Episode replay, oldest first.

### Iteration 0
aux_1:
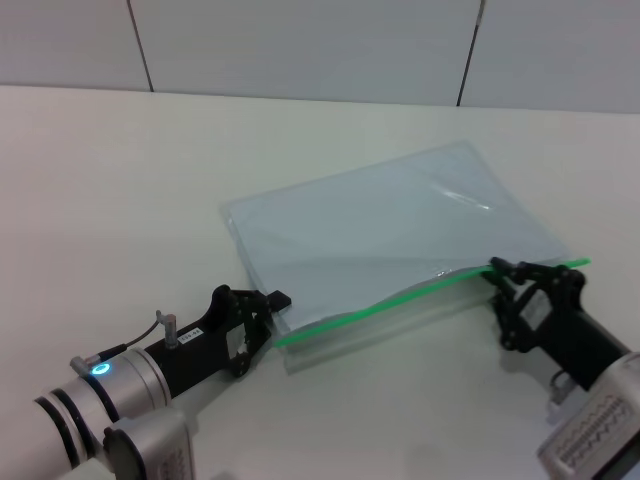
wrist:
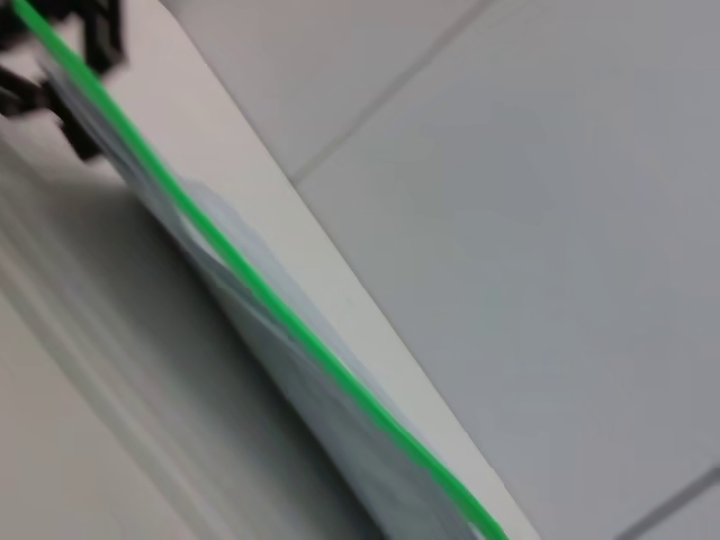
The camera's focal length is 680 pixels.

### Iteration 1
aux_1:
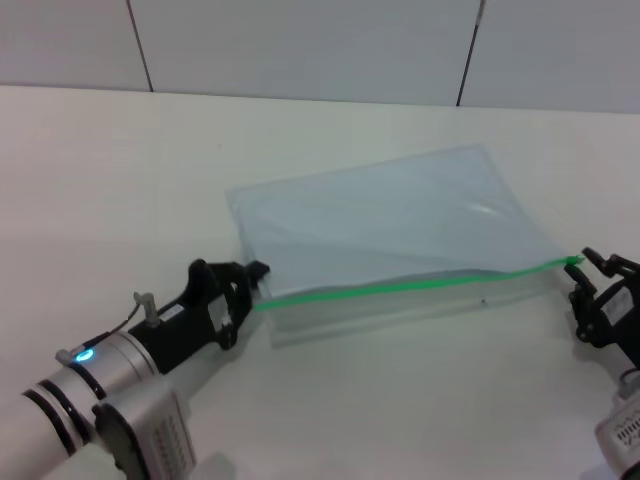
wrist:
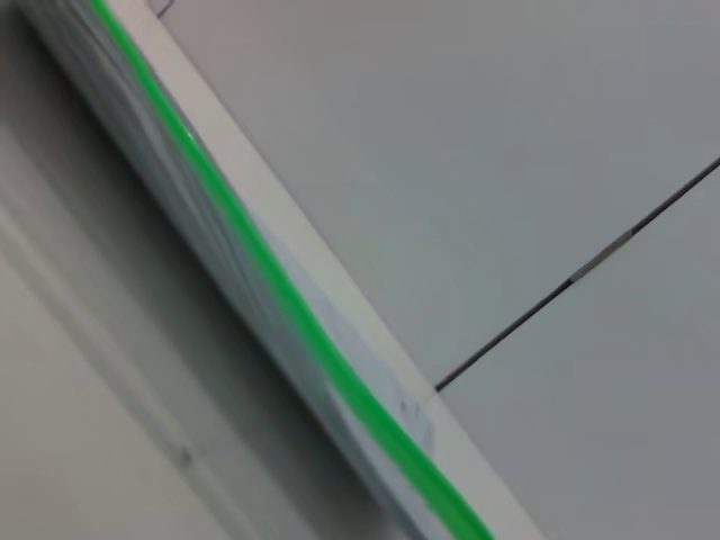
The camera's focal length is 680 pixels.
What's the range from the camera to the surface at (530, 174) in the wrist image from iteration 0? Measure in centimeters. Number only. 50.7
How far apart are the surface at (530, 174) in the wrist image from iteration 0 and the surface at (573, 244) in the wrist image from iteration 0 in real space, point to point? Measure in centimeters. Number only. 6.2
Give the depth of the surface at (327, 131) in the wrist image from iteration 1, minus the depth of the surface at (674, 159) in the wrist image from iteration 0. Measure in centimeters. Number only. 7.3
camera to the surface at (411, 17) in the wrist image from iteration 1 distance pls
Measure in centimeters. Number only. 48.8
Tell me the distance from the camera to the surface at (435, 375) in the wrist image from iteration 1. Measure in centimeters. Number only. 51.0
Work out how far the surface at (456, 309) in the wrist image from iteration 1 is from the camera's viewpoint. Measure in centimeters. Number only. 50.3
